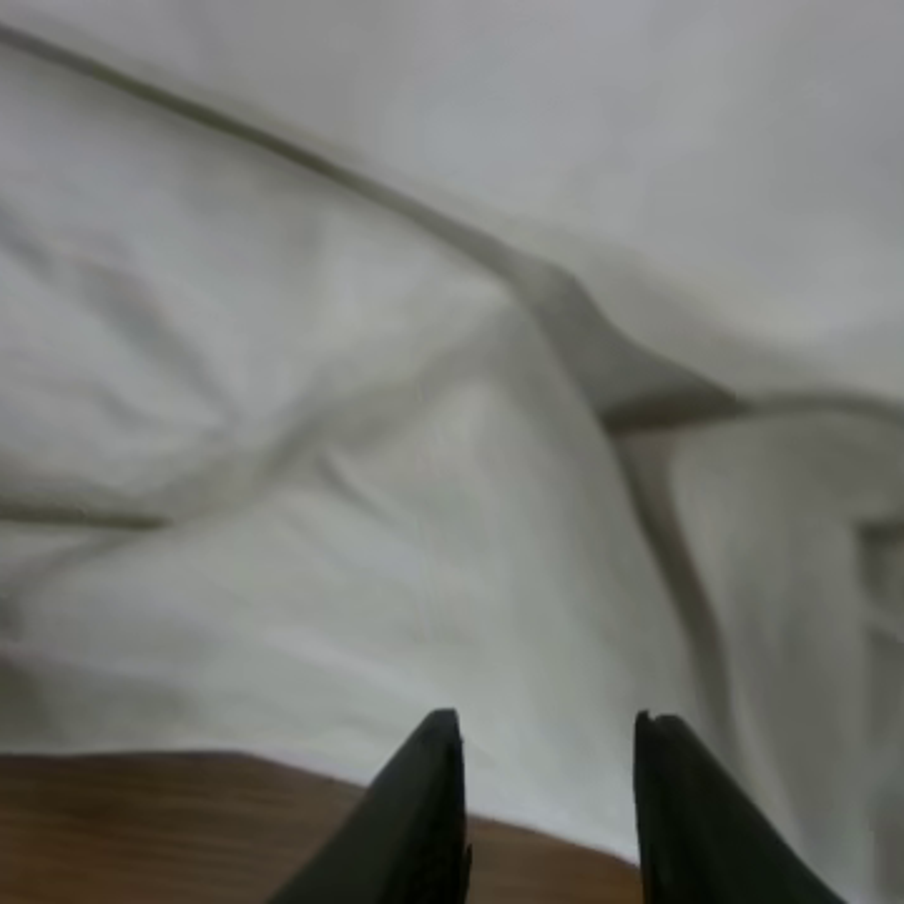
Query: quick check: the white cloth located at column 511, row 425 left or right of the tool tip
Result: left
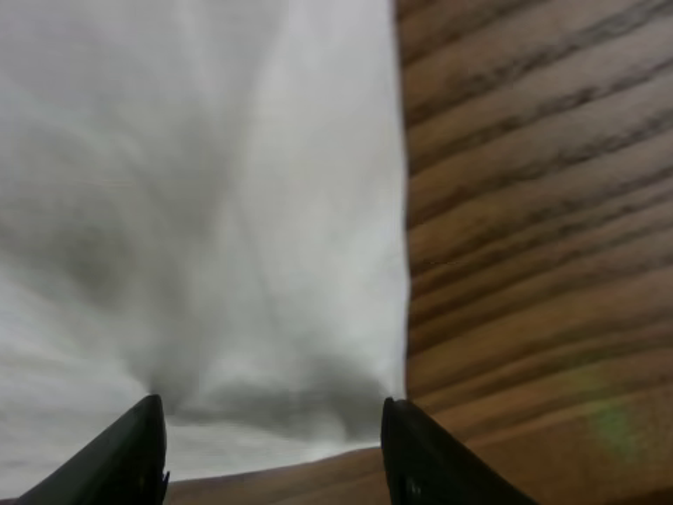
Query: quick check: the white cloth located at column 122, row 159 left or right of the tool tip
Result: left
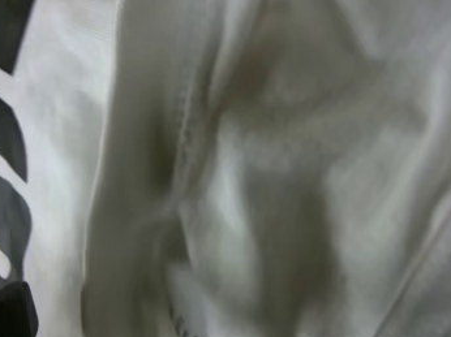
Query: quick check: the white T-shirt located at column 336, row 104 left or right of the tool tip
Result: right
